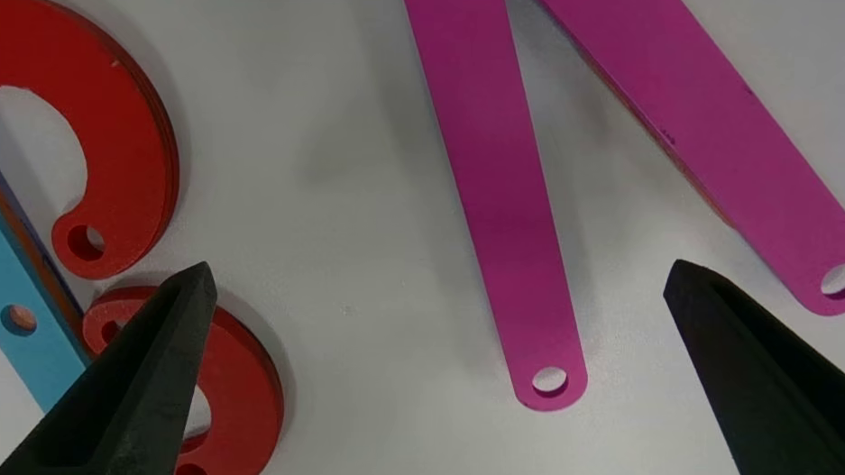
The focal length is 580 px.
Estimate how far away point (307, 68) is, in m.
0.137
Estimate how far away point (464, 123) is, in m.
0.130
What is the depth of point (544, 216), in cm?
13.8
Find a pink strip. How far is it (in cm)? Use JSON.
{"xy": [459, 17], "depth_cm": 12.1}
